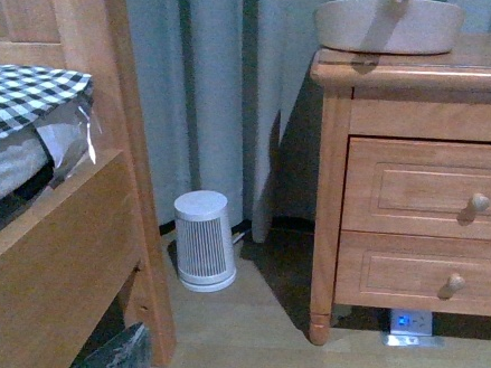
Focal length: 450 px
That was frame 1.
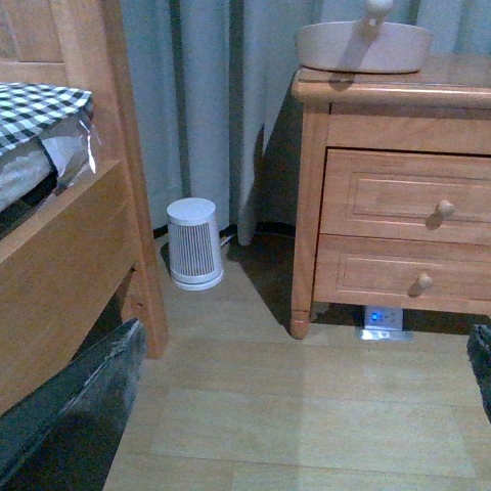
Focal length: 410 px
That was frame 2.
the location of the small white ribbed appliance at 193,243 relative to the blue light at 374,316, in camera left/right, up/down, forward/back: 39.7 centimeters left, 15.7 centimeters up and 4.1 centimeters forward
